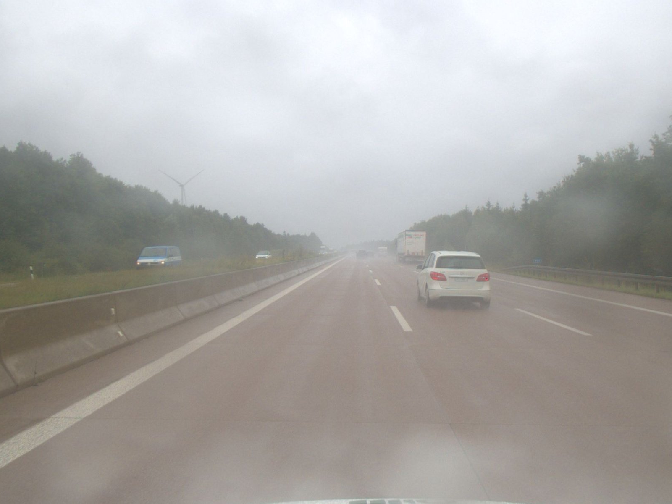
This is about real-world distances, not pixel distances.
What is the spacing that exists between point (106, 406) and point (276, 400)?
165cm

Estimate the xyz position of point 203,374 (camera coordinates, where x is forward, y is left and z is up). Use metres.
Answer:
(8.48, 1.64, -1.44)

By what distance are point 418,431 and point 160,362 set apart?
4499mm

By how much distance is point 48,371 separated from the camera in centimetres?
794

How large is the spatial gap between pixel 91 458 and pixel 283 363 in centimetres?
435

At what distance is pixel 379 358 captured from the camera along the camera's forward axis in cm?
986

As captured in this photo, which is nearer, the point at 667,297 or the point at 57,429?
the point at 57,429

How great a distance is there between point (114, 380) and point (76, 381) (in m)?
0.67

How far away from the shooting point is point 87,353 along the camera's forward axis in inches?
369

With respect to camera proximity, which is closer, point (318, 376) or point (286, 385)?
point (286, 385)

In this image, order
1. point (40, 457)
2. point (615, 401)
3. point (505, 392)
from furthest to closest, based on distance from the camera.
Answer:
point (505, 392)
point (615, 401)
point (40, 457)

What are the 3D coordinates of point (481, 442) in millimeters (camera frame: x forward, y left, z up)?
(5305, -1143, -1430)

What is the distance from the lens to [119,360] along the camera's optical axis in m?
9.66

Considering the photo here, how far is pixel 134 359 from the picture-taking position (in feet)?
31.9

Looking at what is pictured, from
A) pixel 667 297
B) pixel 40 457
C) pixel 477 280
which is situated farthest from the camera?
pixel 667 297

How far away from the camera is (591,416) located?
6.38m

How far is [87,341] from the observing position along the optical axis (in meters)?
9.36

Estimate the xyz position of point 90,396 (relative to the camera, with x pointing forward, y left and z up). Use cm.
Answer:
(710, 252, -141)

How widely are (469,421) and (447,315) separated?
10843 mm

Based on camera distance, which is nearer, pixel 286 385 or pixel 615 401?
pixel 615 401

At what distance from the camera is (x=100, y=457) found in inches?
203

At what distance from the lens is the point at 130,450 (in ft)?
17.3

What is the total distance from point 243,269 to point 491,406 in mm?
17073
